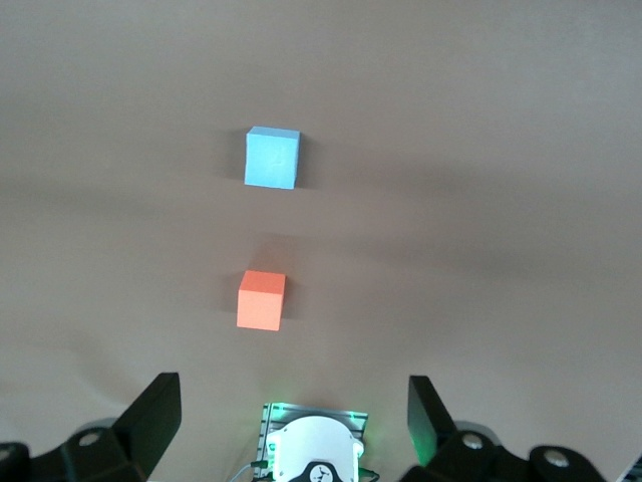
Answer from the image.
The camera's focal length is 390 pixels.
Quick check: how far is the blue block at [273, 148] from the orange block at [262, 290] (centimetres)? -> 20.2 cm.
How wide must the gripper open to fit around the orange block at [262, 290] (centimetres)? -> 6.1 cm.
